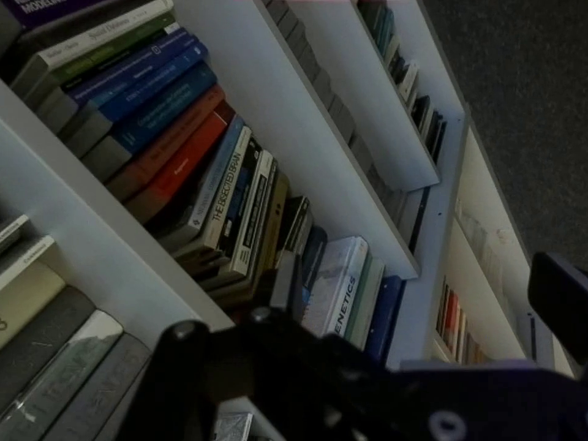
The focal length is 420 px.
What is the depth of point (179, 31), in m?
0.641
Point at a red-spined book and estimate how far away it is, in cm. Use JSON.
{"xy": [154, 196], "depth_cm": 56.6}
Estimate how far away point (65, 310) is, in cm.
42.8
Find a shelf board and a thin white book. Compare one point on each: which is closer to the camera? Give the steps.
Shelf board: at (339, 37), depth ≈ 94.4 cm
Thin white book: at (329, 308), depth ≈ 70.1 cm
Depths: 70.1 < 94.4
Answer: thin white book
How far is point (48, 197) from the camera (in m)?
0.346
